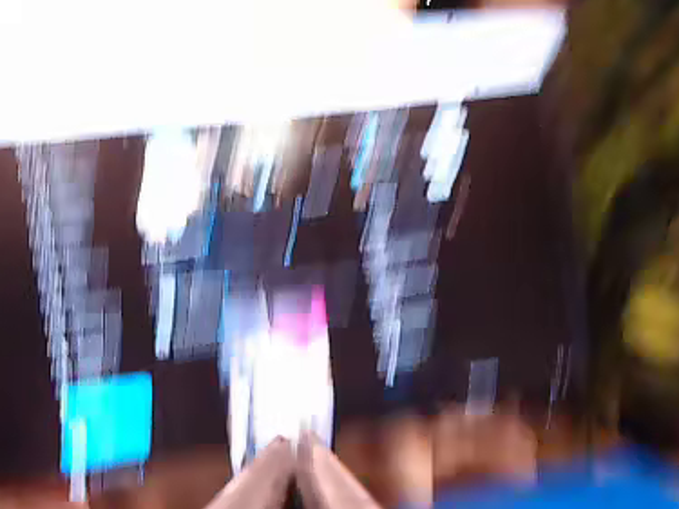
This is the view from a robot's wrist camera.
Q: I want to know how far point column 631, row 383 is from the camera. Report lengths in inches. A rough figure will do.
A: 31in
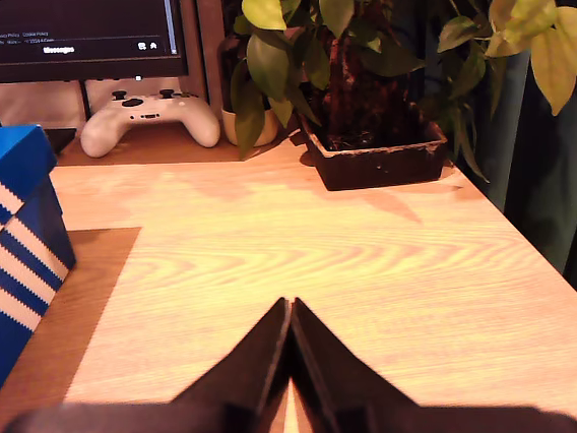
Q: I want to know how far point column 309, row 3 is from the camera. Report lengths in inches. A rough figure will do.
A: 15in
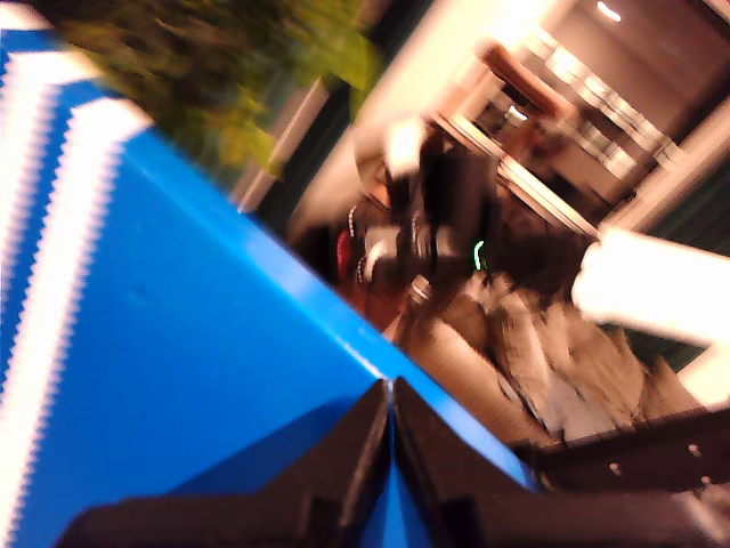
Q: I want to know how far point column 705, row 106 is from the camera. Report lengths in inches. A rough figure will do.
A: 82in
